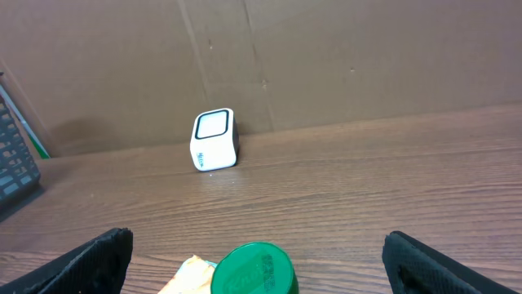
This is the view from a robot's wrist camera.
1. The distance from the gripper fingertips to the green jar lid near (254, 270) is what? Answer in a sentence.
Measured at the fingertips, my distance to the green jar lid near (254, 270) is 125 millimeters.
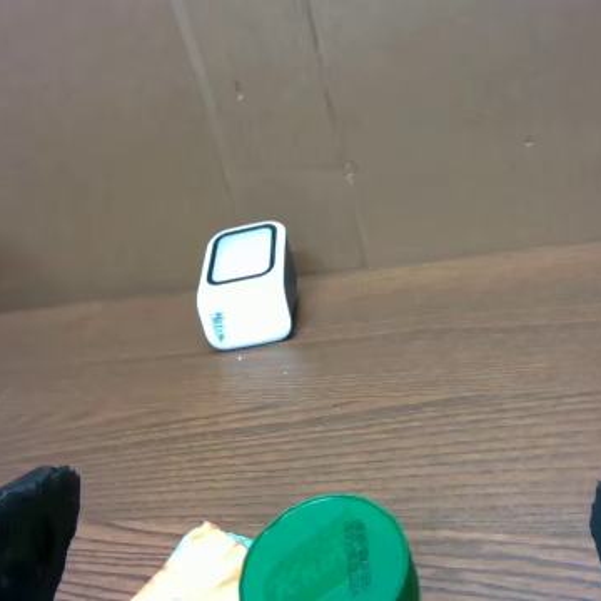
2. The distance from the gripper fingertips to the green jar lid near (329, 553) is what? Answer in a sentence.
Measured at the fingertips, my distance to the green jar lid near (329, 553) is 125 millimeters.
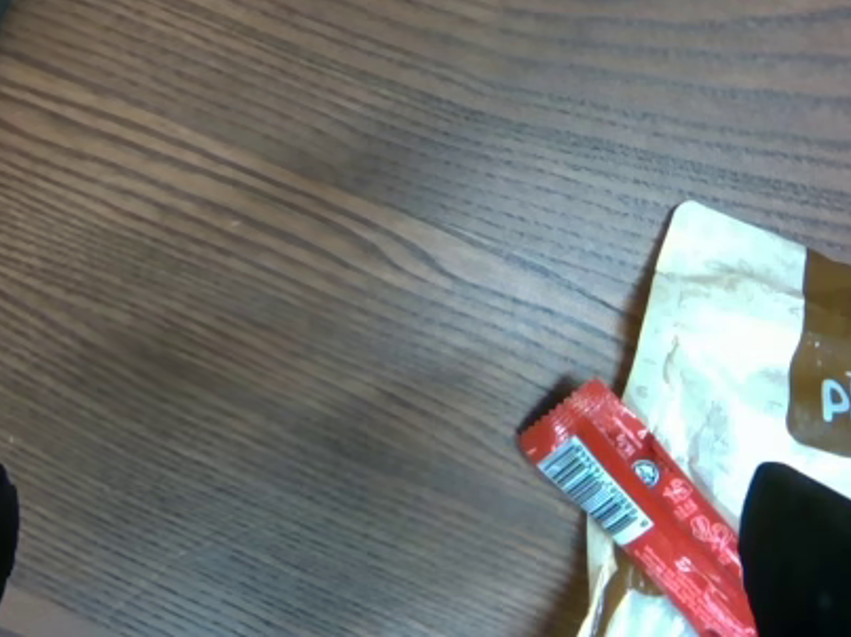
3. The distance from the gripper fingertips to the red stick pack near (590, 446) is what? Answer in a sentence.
Measured at the fingertips, my distance to the red stick pack near (590, 446) is 131 millimeters.
